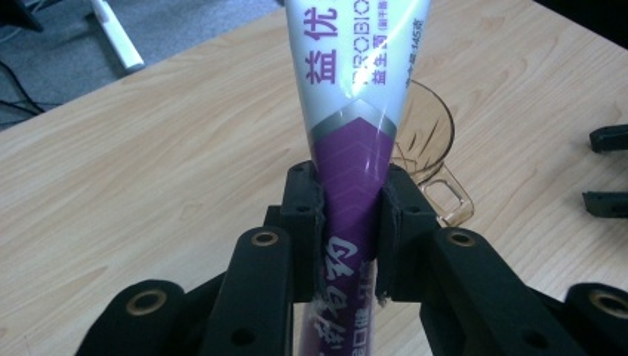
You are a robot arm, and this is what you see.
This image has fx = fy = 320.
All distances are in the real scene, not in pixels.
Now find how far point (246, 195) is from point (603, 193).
The 3D distance between point (603, 193) and point (246, 195) comes to 28.6 centimetres.
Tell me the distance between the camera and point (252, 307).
In camera coordinates, point (252, 307) has a depth of 5.2 centimetres.
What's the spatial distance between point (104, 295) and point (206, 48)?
distance from point (104, 295) to point (206, 48) is roughly 27.6 centimetres
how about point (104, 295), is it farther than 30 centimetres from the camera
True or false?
false
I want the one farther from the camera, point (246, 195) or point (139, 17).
Of point (246, 195) and point (139, 17), the camera is farther from point (139, 17).
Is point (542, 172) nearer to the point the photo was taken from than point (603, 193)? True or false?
false
